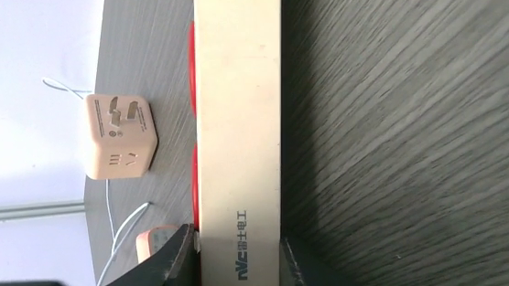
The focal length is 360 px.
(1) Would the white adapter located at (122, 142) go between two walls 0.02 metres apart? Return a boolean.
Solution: false
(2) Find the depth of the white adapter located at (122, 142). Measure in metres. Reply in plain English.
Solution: The white adapter located at (122, 142) has a depth from the camera of 0.297 metres.
